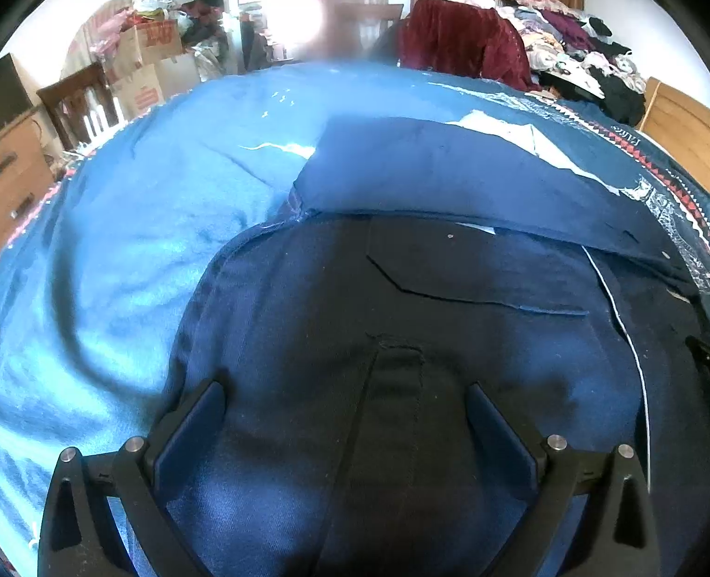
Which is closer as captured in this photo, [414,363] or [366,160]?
[414,363]

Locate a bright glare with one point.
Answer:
[298, 15]

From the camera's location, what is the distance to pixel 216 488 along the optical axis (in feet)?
0.239

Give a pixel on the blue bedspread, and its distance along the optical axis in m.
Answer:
(116, 234), 0.154 m

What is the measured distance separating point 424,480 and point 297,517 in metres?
0.044

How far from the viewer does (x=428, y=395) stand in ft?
0.325

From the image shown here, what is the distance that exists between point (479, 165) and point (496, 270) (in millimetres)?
132

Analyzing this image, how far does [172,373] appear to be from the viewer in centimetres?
10.1

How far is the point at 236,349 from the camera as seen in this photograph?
0.110 meters

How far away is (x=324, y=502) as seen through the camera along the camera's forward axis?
74mm

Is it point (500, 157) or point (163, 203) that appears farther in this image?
point (500, 157)

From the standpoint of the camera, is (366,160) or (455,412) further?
(366,160)

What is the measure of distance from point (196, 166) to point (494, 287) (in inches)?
10.09

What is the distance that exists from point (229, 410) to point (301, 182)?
0.156m

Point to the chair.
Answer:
(373, 19)

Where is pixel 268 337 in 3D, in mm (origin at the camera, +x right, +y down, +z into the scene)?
(-36, 20, 114)

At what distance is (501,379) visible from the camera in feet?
0.339

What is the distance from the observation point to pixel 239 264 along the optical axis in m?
0.141

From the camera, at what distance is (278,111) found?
349 mm

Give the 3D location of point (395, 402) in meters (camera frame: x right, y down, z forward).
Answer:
(0.015, 0.041, 0.097)
